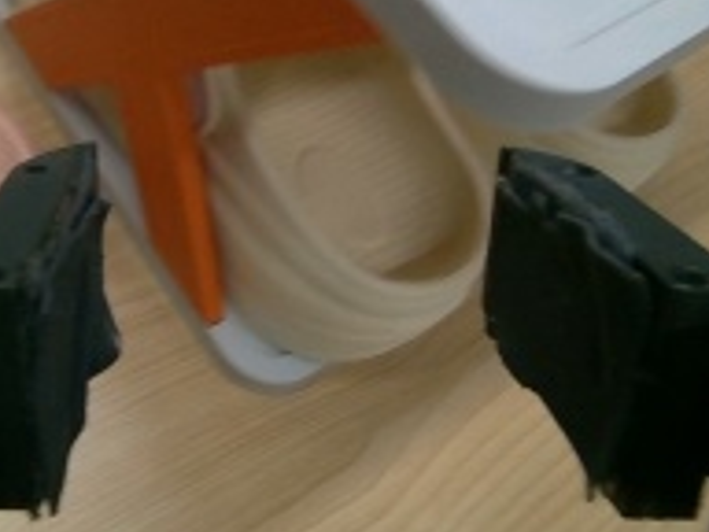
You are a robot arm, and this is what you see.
The estimated depth of the orange brace at (175, 31) from the camera is 7.8 inches.
The camera depth at point (677, 367) is 3.2 inches.
Point (441, 201) lies at roughly 10.8 inches from the camera.
